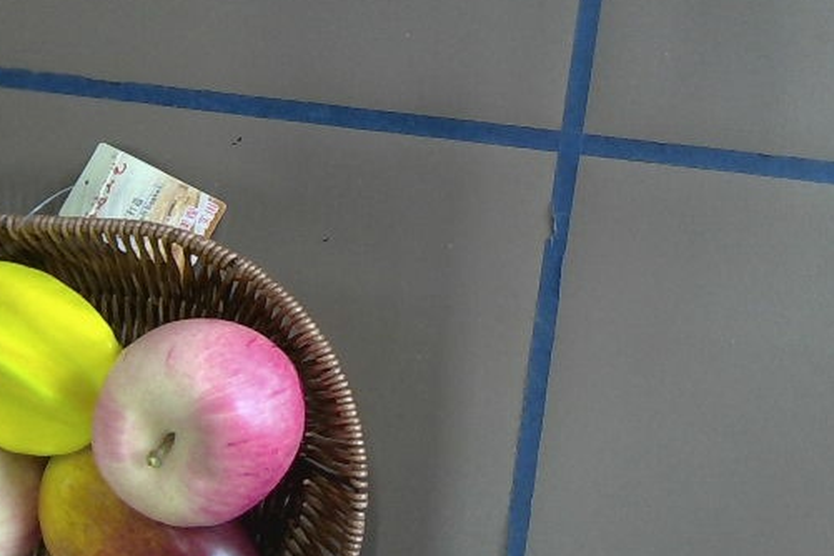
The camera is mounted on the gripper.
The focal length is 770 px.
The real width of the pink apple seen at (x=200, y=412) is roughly 8cm.
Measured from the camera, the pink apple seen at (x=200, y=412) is 29cm away.
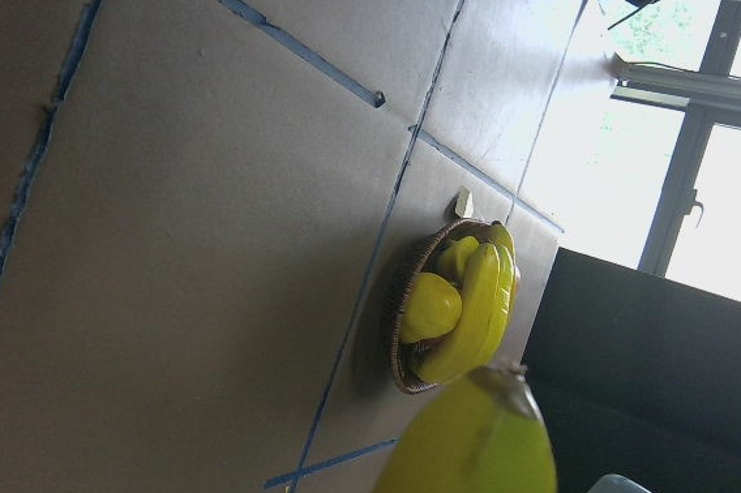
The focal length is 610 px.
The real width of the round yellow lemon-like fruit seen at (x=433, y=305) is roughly 6cm.
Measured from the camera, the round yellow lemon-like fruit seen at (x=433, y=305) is 67cm away.
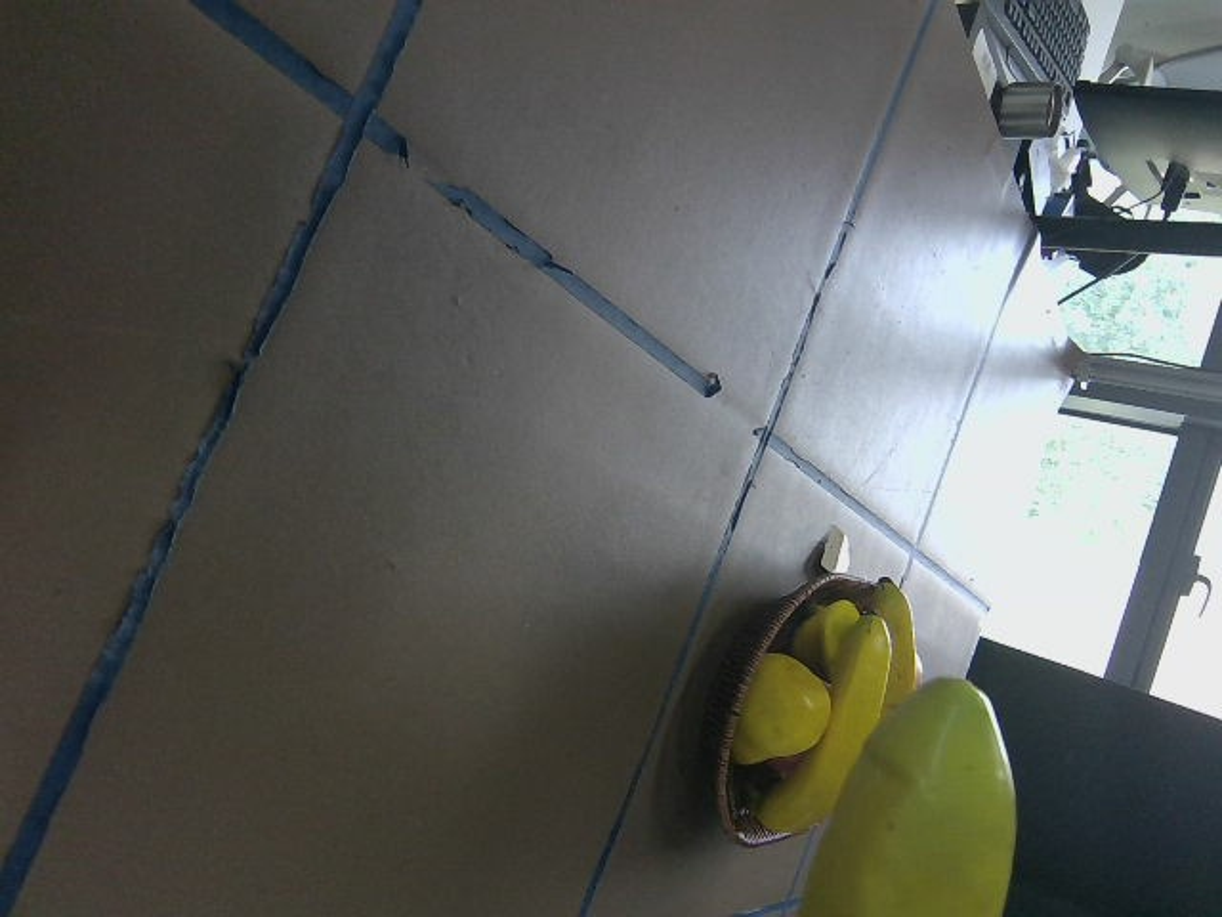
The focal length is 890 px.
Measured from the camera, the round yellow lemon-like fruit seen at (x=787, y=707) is 63cm away.
